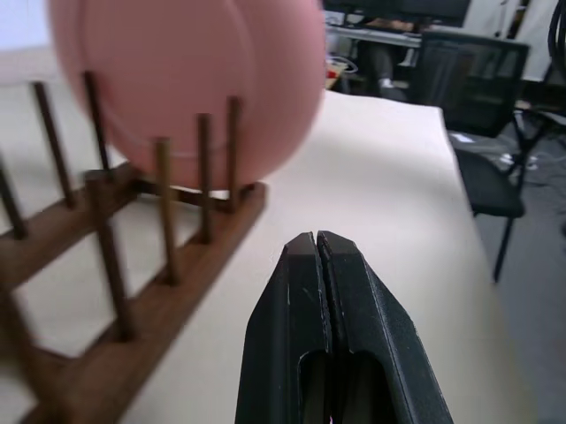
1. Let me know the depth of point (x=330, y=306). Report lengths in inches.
roughly 2.7 inches
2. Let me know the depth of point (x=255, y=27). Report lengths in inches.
roughly 7.2 inches
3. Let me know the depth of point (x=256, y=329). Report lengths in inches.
roughly 2.7 inches
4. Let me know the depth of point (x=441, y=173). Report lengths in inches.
roughly 15.0 inches
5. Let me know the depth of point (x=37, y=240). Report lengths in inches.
roughly 8.0 inches
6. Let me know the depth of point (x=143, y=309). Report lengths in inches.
roughly 6.4 inches
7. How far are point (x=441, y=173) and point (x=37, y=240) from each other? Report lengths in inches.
roughly 14.5 inches
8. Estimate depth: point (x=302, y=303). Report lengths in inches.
roughly 2.7 inches
